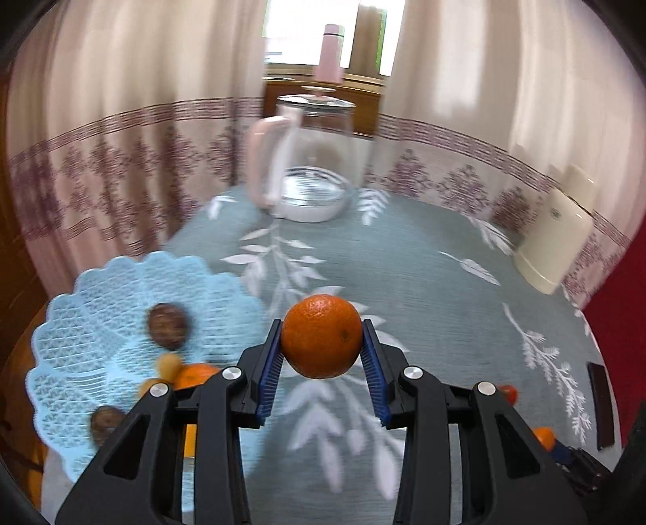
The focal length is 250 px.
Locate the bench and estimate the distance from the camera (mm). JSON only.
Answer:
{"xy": [424, 291], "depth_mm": 296}

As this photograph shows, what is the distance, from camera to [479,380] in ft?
0.668

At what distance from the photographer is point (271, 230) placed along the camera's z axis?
1.157 ft

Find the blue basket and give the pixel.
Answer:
(81, 335)

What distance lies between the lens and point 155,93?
15.48 inches

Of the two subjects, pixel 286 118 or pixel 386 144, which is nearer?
pixel 286 118

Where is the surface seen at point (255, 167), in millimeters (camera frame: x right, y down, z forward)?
(-83, -125, 297)

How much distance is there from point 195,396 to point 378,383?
0.062 metres

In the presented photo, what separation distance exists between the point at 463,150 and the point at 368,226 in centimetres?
33.1

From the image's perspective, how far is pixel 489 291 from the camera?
1.014 feet

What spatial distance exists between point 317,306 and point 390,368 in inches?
1.57

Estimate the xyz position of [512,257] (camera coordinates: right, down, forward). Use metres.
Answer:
(0.406, -0.014, 0.409)

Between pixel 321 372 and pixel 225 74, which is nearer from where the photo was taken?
pixel 321 372

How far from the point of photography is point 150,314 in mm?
179

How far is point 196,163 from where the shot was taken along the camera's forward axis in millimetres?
515

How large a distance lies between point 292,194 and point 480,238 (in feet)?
1.241

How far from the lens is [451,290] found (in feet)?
0.989

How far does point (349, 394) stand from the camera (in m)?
0.190

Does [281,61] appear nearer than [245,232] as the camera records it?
No
